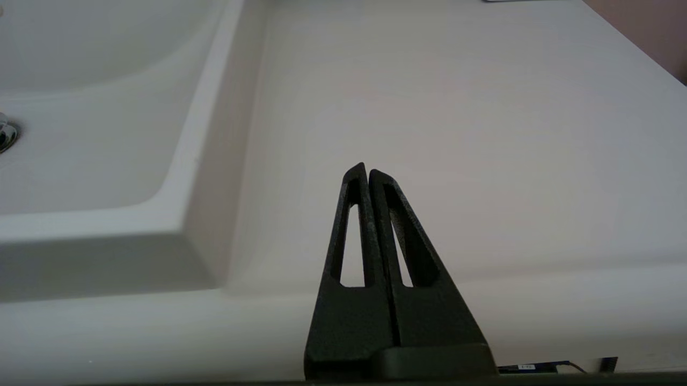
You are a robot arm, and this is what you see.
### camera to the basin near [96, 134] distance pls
13.3 in

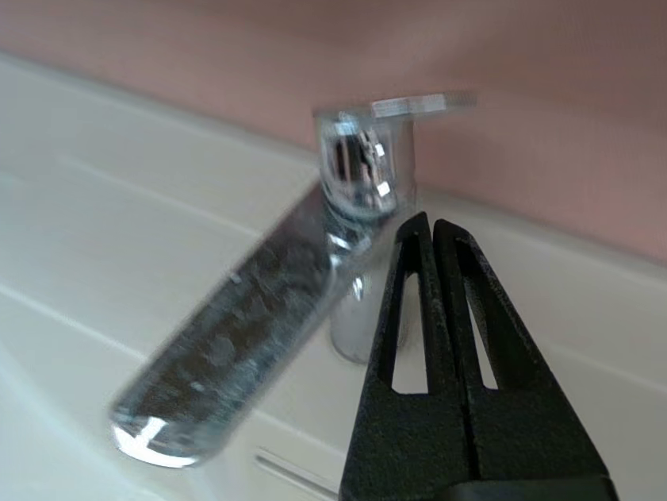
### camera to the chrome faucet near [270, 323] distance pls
6.5 in

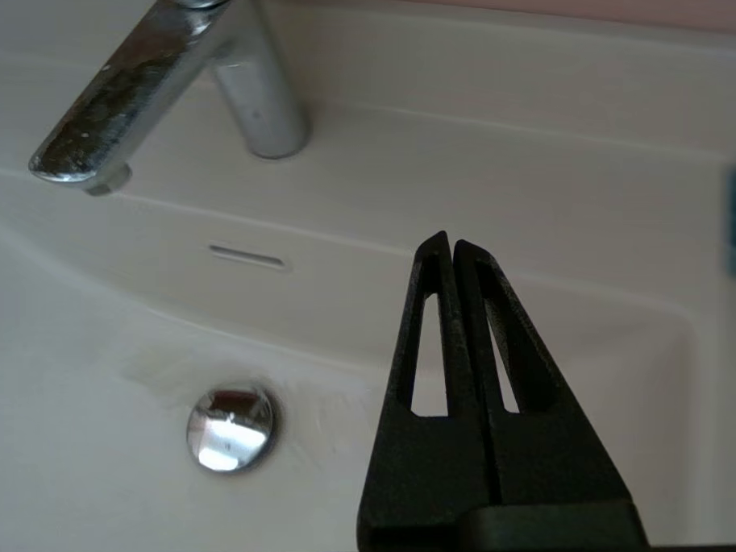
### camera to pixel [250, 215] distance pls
14.6 in

